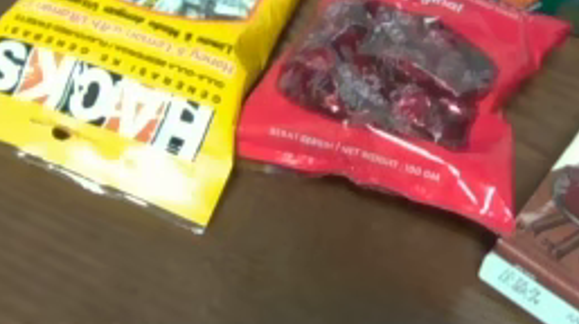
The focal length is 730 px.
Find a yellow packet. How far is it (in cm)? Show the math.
Location: (100, 82)
Edge pixels: (18, 2), (241, 100)
Apparent size = sqrt((241 - 18)^2 + (100 - 2)^2) = 244 px
Actual size ≈ 9.8 cm
Distance = focal length * actual size / apparent size = 730 * 9.8 / 244 = 29.3 cm
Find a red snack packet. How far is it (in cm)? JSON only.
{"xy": [370, 109], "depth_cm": 27.5}
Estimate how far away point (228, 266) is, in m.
0.253
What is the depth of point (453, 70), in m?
0.291
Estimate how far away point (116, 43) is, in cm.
28.1
